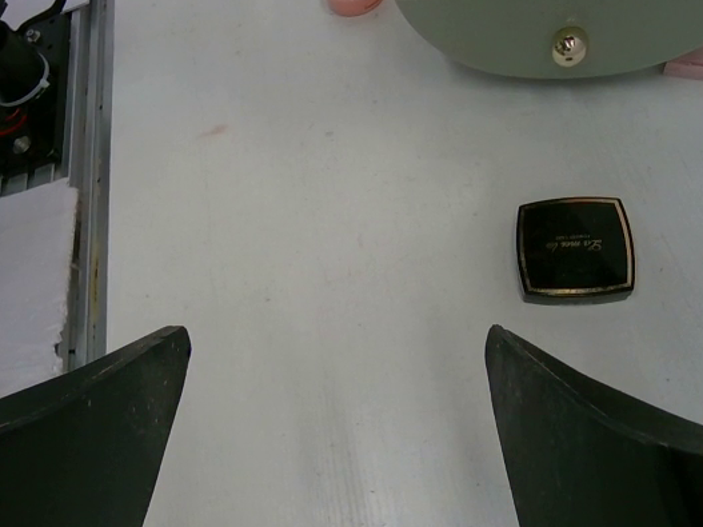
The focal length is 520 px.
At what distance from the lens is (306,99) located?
44.6 cm

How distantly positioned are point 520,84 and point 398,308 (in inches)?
7.76

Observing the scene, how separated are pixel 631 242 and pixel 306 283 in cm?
21.3

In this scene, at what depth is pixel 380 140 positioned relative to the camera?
0.41 metres

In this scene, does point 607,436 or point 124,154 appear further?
point 124,154

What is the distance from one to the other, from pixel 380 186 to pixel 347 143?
0.167ft

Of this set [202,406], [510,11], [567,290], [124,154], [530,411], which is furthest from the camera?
[124,154]

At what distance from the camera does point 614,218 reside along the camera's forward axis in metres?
0.32

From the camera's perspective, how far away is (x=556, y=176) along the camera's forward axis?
35.8cm

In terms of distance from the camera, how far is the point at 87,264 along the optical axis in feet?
1.45

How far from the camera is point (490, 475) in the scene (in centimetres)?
29.4

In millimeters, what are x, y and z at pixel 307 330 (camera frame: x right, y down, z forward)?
(-30, 46, 361)

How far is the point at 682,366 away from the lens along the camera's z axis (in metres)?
0.29

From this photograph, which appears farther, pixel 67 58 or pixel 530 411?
pixel 67 58

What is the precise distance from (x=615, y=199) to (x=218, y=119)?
32.7 cm

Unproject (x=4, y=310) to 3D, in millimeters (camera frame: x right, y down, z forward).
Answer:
(-291, 39, 437)

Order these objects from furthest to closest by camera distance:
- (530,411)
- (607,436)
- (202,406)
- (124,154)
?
1. (124,154)
2. (202,406)
3. (530,411)
4. (607,436)

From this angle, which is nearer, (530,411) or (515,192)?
(530,411)

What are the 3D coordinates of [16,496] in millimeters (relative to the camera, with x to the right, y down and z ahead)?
(-49, 34, 75)

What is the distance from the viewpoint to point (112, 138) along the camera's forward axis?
49.1 cm

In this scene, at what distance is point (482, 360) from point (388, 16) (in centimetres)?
31.2

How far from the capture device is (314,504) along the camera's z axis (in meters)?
0.31

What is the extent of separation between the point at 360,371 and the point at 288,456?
71mm
